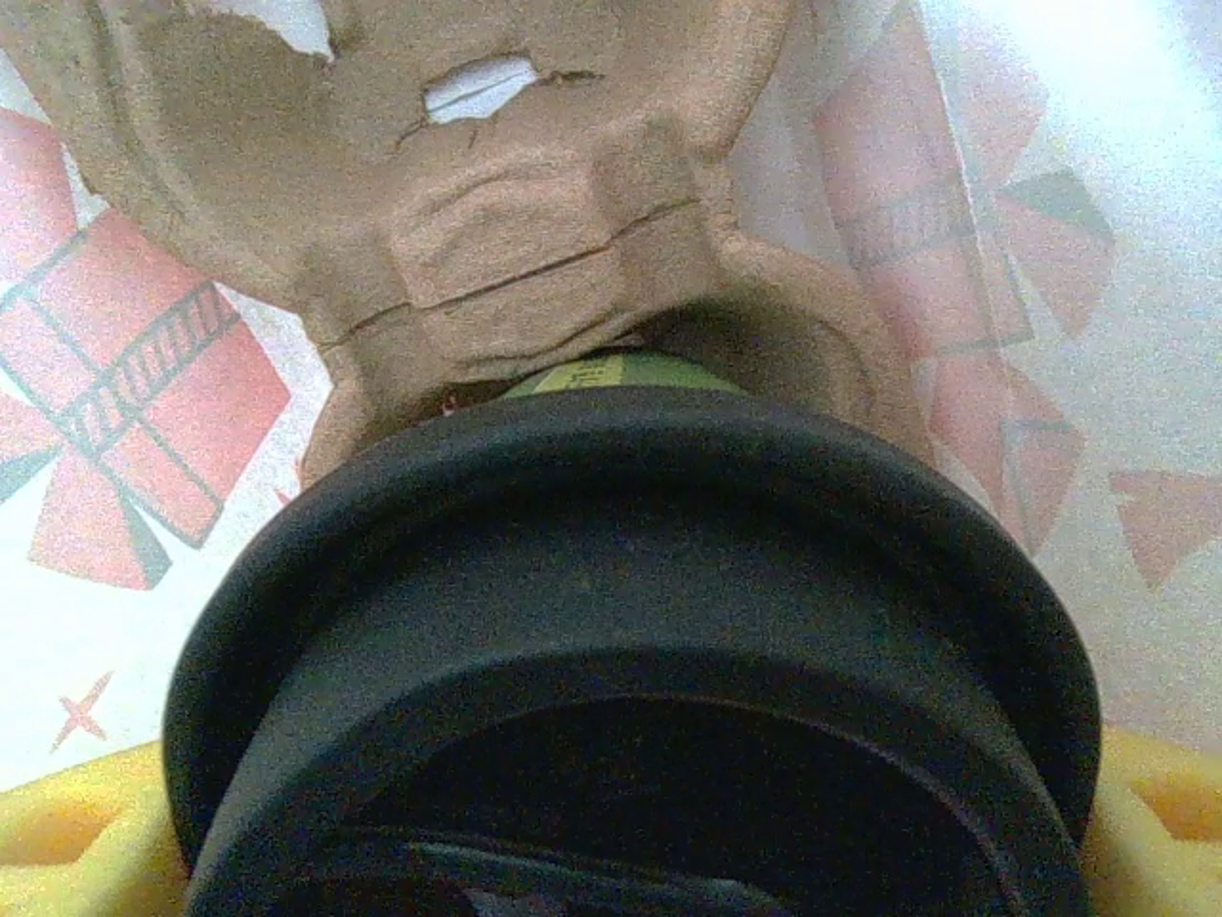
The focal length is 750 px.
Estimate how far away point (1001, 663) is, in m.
0.070
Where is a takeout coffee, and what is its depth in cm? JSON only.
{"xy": [631, 631], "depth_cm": 4.9}
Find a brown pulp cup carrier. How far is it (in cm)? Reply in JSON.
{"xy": [478, 191], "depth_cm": 11.1}
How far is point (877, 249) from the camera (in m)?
0.151
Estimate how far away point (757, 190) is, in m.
0.148
